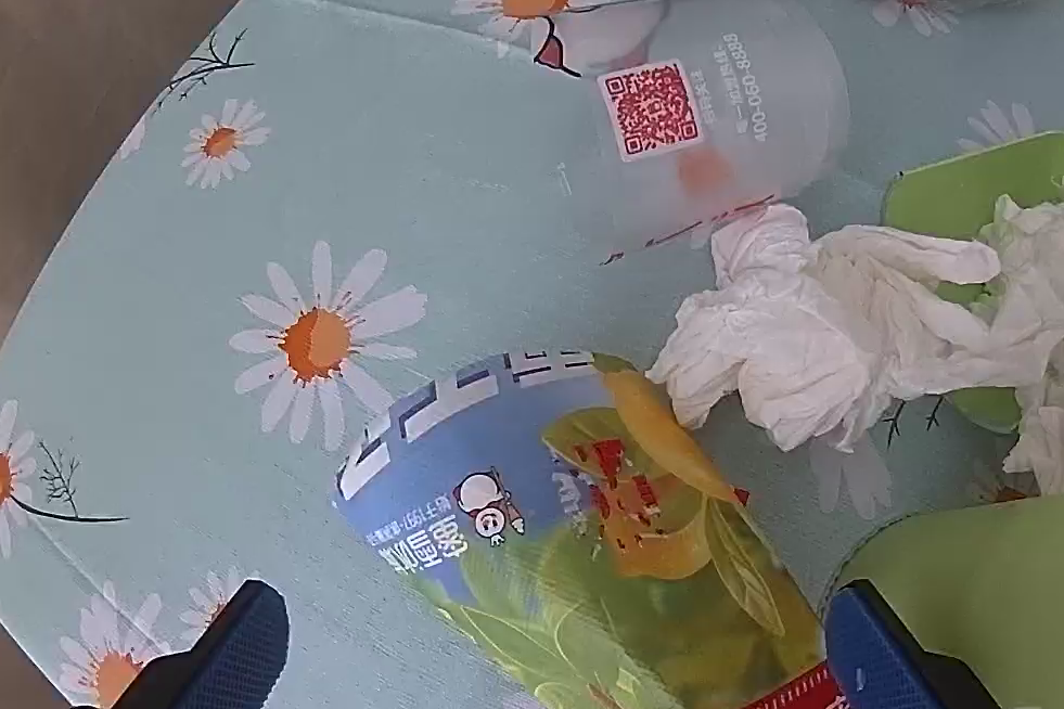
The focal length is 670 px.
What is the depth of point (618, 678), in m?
0.125
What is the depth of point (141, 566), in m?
0.184
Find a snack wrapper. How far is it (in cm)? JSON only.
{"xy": [534, 489], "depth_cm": 13.3}
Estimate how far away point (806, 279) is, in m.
0.147
